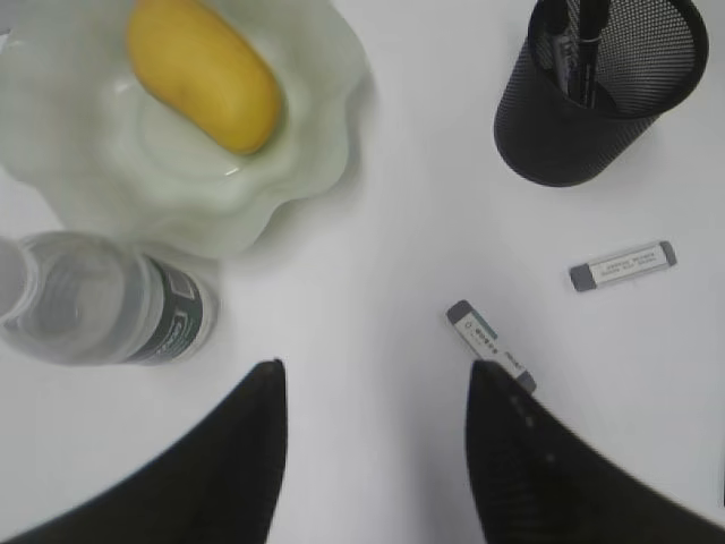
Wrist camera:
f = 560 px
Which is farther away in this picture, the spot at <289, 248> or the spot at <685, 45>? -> spot at <289, 248>
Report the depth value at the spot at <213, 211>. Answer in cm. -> 34.4
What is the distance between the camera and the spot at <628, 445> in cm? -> 31.7
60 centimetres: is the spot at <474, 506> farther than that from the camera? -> no
